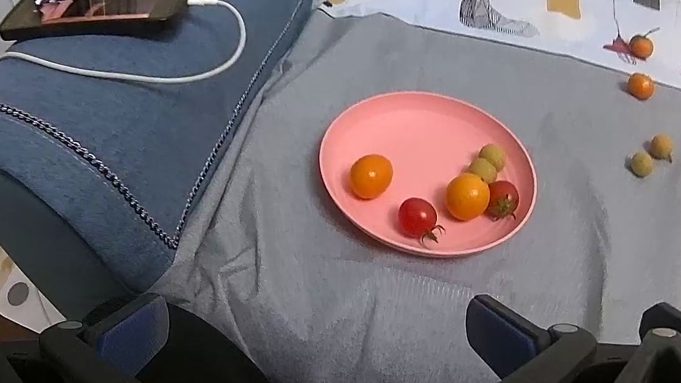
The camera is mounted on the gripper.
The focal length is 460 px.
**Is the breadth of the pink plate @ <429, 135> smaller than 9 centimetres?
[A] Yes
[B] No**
[B]

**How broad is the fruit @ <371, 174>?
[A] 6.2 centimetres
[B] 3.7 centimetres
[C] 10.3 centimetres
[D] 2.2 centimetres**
[B]

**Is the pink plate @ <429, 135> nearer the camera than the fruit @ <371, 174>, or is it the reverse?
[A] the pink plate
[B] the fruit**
[B]

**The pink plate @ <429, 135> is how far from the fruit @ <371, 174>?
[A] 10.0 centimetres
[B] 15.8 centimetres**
[A]

